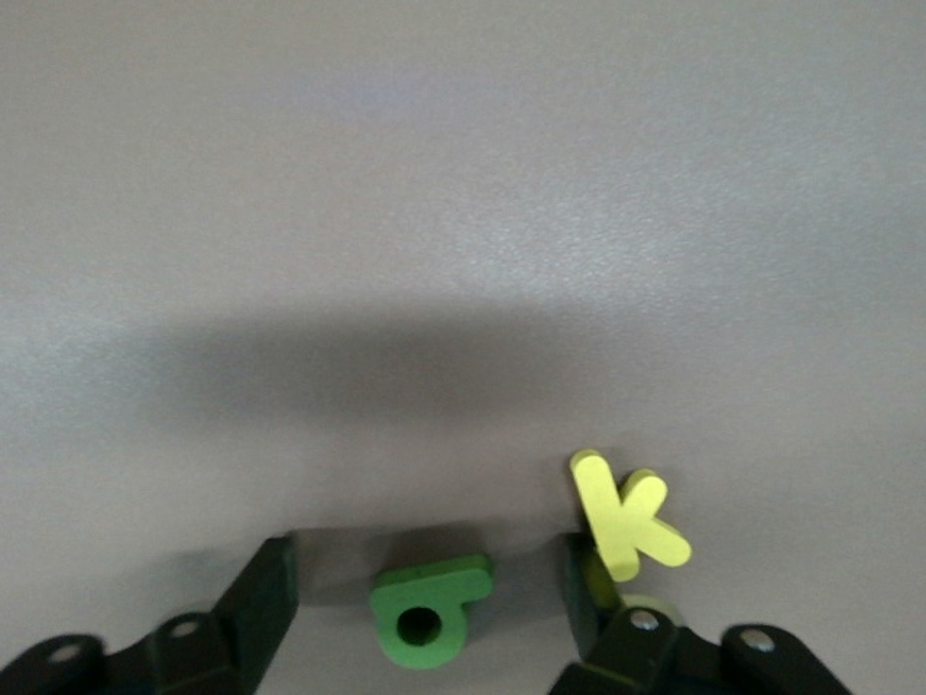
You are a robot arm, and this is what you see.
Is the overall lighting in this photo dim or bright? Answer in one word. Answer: Dim
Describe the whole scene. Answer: A plain grey surface fills most of the view, with soft shadows and a faint sheen across it. Near the bottom are a green letter-shaped piece and a yellow piece shaped like a K, with the black fingers of a gripper reaching in from the lower edge. The green piece lies between the fingers, and the yellow one is by the right finger.
Find the gripper displacement, left-right and up-down in the camera view, that aligns it with the point seen at (630, 519). (Unit: cm) Answer: 5.2 right; 2.0 up
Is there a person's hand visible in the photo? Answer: No, there is no hand in view.
Looking at this frame, how far are the fingertips from the green letter seen at (427, 611) (cm)? Just the number. Answer: 1.7
